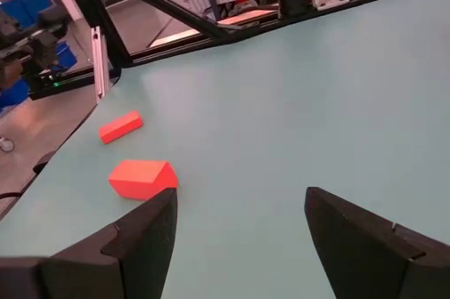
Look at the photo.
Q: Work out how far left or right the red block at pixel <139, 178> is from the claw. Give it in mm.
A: left 77 millimetres
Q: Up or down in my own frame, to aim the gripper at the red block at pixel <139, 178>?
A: down
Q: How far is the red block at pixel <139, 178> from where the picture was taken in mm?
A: about 260 millimetres
